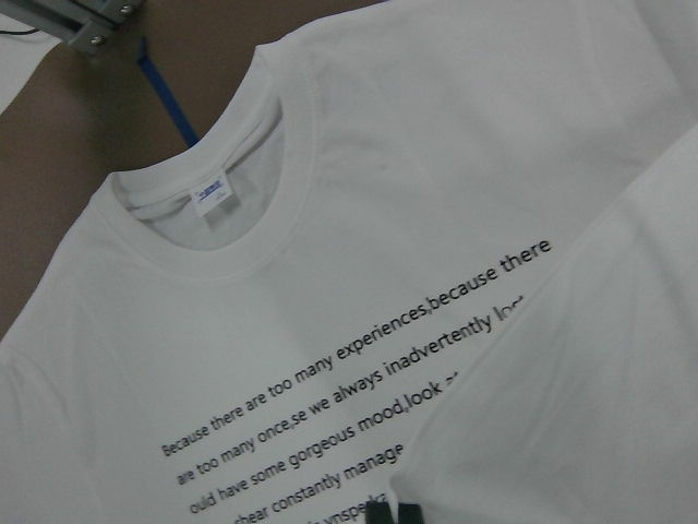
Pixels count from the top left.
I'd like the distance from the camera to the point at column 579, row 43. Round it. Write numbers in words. Eleven inches
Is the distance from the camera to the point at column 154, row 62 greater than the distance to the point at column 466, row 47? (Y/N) Y
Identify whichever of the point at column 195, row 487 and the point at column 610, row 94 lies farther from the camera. The point at column 195, row 487
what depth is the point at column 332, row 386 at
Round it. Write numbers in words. Thirteen inches
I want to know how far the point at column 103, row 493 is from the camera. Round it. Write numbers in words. Sixteen inches
